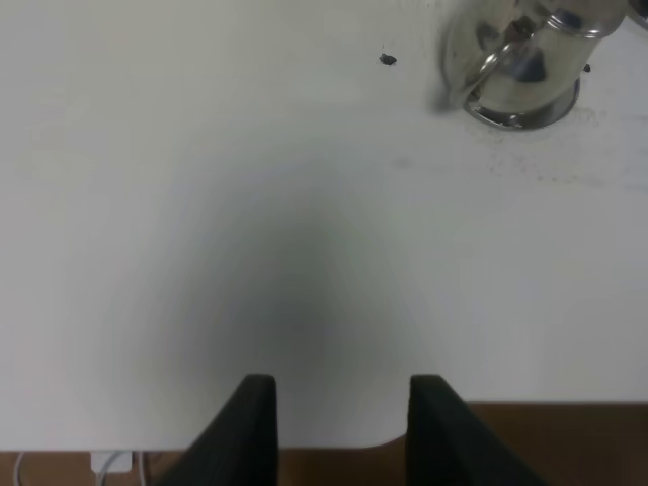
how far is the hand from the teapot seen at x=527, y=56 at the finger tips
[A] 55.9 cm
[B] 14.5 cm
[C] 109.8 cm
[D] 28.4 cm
[D] 28.4 cm
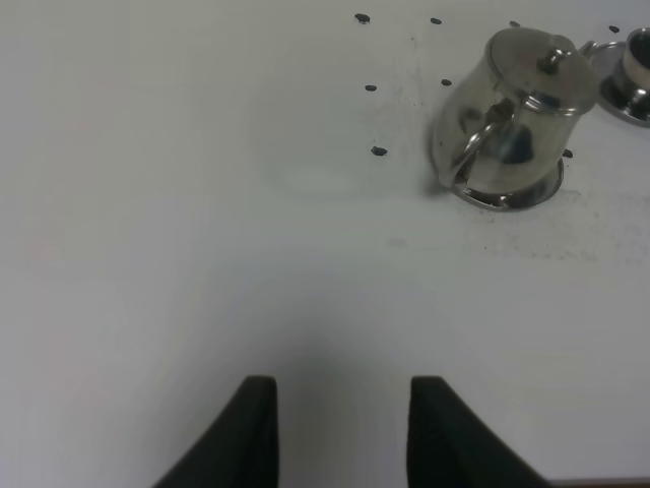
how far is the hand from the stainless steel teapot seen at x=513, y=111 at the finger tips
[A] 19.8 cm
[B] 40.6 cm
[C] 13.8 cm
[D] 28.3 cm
[D] 28.3 cm
